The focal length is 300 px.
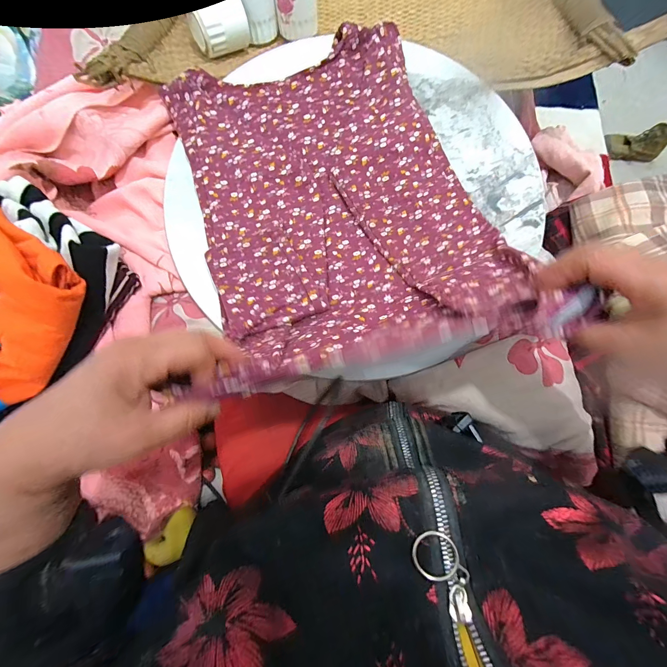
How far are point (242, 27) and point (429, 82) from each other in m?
0.295

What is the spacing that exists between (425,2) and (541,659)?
2.650 feet

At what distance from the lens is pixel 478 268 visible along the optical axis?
305mm

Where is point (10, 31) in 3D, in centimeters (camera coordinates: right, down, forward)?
(-57.7, -53.9, 53.9)

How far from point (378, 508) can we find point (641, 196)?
0.488 metres

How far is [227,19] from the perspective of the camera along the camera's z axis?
0.435 m

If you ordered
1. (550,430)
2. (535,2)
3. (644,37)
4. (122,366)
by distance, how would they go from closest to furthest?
(122,366), (550,430), (644,37), (535,2)

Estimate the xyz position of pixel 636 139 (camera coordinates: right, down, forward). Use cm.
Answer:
(113.4, -72.5, 112.7)

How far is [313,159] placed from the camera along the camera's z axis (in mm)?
399

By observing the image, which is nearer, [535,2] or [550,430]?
[550,430]

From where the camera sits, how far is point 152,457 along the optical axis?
0.353 metres

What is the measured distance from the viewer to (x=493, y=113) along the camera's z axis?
0.421 m

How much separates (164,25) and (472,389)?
0.671 m

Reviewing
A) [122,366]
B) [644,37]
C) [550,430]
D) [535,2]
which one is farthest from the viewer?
[535,2]

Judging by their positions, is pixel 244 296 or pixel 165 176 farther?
pixel 165 176

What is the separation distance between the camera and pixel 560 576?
0.153 meters

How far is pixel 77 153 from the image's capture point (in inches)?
16.31

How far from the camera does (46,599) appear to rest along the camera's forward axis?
171 millimetres

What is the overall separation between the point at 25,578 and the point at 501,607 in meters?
0.254

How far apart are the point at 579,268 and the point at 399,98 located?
1.114 ft

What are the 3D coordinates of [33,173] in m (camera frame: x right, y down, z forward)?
(-0.366, -0.195, 0.367)

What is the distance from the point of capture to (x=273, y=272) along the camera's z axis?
0.361m

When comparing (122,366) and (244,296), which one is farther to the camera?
(244,296)
